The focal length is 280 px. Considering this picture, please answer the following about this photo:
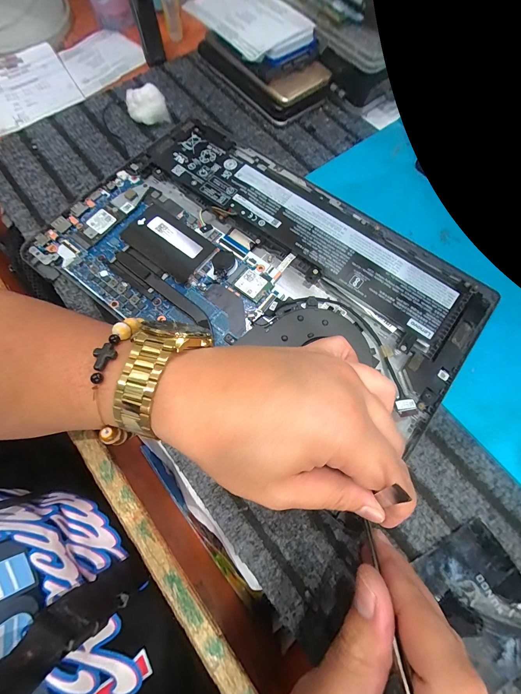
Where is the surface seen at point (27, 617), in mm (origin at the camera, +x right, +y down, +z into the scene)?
(-139, 162, 170)

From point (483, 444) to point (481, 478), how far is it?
0.025m

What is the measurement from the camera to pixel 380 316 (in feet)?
0.792

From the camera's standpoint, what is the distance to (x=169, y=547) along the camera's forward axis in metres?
0.200

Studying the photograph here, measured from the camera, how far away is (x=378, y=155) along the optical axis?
0.302m

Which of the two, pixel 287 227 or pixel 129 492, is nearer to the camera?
pixel 129 492

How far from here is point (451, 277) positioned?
0.811ft

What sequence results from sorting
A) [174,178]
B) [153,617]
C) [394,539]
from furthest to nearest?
[174,178] → [153,617] → [394,539]

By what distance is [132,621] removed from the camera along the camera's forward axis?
0.217 meters

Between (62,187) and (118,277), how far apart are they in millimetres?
134

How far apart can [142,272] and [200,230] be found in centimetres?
6.4

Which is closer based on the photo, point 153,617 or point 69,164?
point 153,617

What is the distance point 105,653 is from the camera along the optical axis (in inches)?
7.86

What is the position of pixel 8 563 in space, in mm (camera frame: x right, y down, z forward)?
(-150, 129, 170)

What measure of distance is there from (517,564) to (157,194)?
1.344 ft

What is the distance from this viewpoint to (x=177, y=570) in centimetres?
19.3

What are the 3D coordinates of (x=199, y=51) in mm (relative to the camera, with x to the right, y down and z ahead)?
(-72, -350, 338)

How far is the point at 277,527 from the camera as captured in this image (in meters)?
0.198

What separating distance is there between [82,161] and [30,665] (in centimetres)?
39.4

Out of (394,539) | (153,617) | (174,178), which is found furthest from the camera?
(174,178)

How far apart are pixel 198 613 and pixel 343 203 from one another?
348 mm

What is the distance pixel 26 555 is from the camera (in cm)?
18.0

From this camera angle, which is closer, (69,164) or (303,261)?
(303,261)
